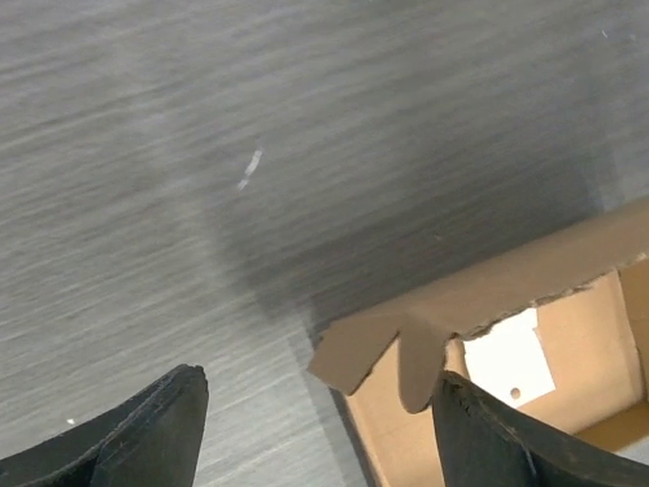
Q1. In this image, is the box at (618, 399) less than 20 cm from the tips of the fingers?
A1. no

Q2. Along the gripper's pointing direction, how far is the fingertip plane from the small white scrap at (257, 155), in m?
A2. 0.153

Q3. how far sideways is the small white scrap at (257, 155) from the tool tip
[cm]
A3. left by 3.3

